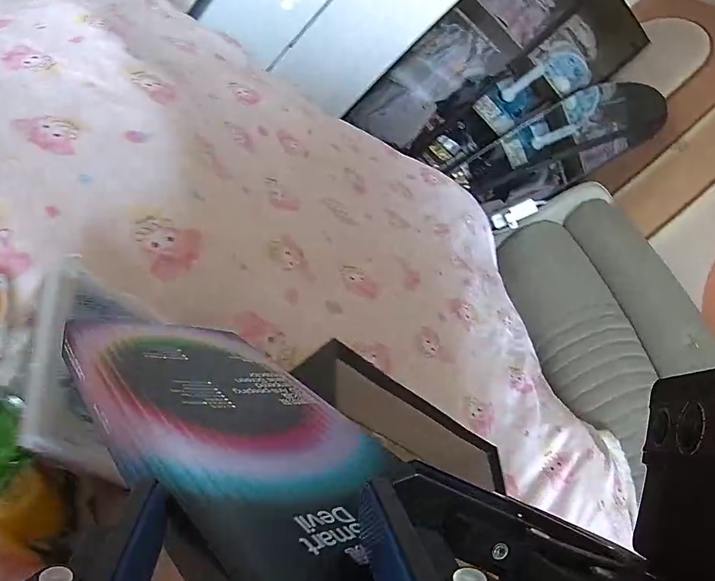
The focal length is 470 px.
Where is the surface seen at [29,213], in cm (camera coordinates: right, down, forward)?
(-29.1, -8.3, 34.5)

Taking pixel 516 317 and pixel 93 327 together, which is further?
pixel 516 317

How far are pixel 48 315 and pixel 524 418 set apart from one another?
79.0 centimetres

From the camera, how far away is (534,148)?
2.198m

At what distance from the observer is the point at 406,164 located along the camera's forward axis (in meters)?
1.377

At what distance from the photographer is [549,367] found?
121.3cm

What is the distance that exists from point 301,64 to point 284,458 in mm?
2014

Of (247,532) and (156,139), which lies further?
(156,139)

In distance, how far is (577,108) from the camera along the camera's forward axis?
2.062 m

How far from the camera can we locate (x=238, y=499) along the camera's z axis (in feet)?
0.367

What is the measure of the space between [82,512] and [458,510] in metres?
0.239

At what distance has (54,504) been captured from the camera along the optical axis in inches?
8.16

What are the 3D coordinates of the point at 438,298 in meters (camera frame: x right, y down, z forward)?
(0.167, 0.012, 0.949)

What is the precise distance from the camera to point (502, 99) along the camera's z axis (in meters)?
2.043

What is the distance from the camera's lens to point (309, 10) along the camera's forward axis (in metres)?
1.703

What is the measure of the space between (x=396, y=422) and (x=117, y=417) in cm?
38.8

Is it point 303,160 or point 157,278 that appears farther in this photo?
point 303,160

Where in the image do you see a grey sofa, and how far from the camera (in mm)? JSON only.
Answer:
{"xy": [604, 332], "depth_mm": 1164}
